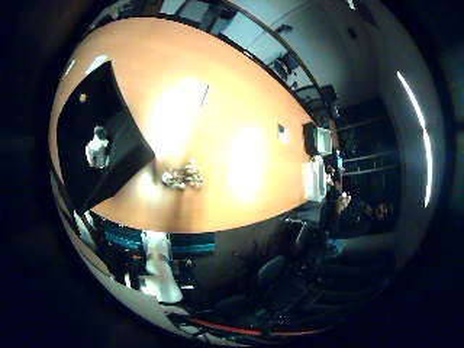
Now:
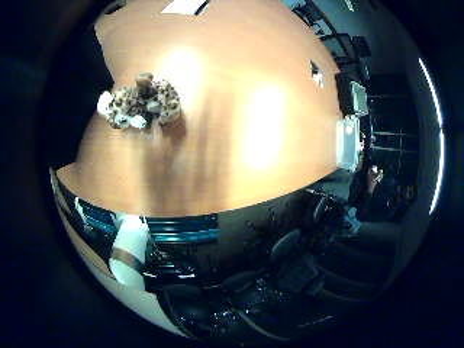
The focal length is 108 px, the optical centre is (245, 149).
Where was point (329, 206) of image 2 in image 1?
[314, 234]
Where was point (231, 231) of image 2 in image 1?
[219, 260]
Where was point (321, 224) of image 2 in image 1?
[305, 249]
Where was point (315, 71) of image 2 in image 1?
[282, 130]
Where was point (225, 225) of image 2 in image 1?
[213, 255]
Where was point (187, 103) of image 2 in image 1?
[202, 173]
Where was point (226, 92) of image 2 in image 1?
[221, 165]
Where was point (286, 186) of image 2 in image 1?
[258, 216]
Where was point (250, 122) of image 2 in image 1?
[233, 180]
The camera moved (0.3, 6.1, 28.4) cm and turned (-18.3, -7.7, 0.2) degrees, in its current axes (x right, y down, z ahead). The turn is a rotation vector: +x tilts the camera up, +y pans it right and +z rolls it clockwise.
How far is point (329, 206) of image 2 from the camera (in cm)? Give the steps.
In image 1: (314, 234)
Lens distortion: too large to triangulate
Depth ~ 157.2 cm
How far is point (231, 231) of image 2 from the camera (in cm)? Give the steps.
In image 1: (219, 260)
Lens distortion: too large to triangulate
Depth ~ 119.8 cm
